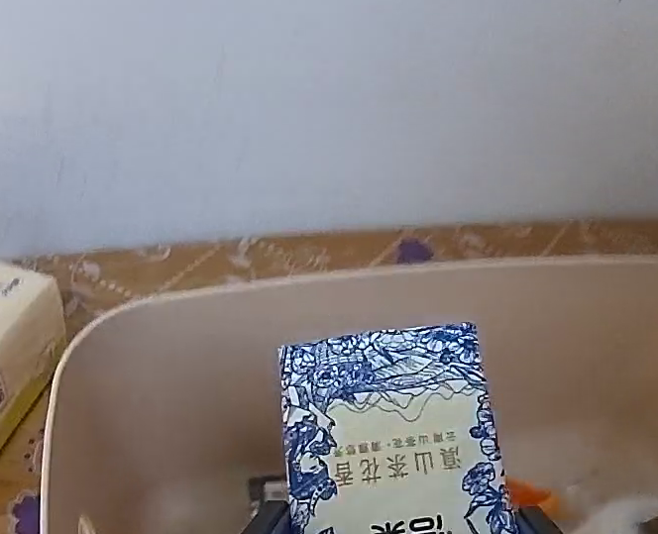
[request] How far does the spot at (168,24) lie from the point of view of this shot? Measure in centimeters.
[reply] Approx. 37.4 cm.
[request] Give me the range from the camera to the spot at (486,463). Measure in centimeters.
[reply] Approx. 13.0 cm.
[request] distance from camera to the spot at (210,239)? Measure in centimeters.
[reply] Approx. 46.7 cm.
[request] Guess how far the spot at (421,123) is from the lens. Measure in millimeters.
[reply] Approx. 436 mm.
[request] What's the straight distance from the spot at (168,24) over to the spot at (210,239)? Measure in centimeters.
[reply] Approx. 14.6 cm.
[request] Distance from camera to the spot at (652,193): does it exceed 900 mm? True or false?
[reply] False.
